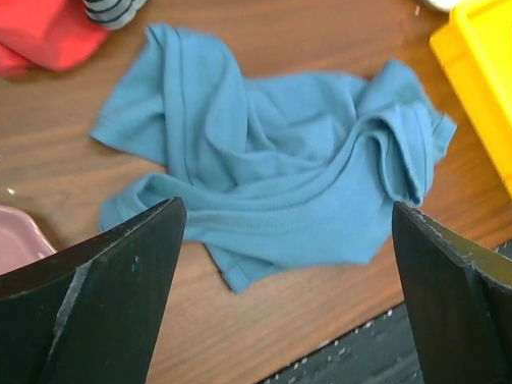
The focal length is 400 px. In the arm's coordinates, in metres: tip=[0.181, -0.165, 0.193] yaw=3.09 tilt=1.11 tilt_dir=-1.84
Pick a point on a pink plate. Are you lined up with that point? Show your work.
Pink plate: at (11, 242)
Going straight down, the gripper lands at: (209, 222)
Error right in the picture ≈ -0.123 m
Error up in the picture ≈ -0.013 m
Picture right, in the arm's axes = (cos(yaw), sin(yaw)) = (cos(3.09), sin(3.09)) = (-0.999, 0.052)
Picture up, in the arm's axes = (-sin(yaw), cos(yaw)) = (-0.052, -0.999)
Move = error right * picture right + error up * picture up = -0.123 * (-0.999, 0.052) + (-0.013) * (-0.052, -0.999) = (0.124, 0.007) m
New position = tip + move = (0.181, -0.165) + (0.124, 0.007) = (0.305, -0.158) m
Distance to move = sqrt(0.124^2 + 0.007^2) = 0.124 m
Lined up (within 0.02 m)? 0.124 >= 0.02, so no
